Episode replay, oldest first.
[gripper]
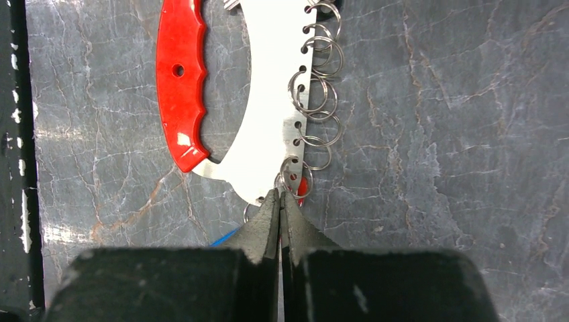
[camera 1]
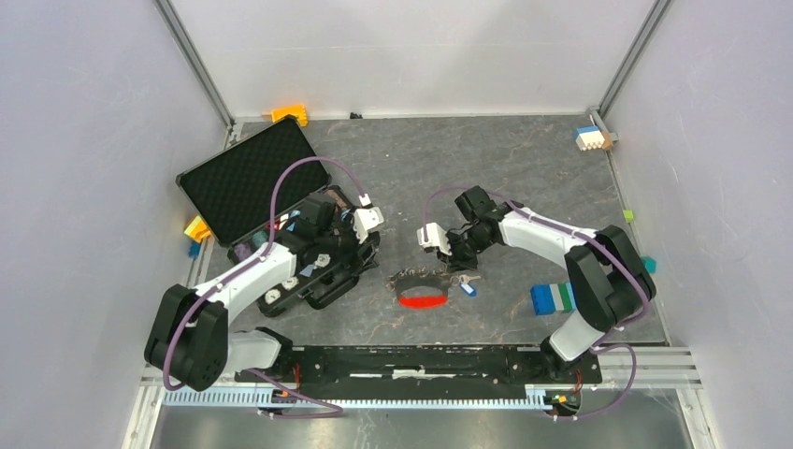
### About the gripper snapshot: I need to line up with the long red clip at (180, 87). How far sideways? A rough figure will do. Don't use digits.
Six centimetres left

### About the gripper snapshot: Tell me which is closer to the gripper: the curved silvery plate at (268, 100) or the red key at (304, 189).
The red key

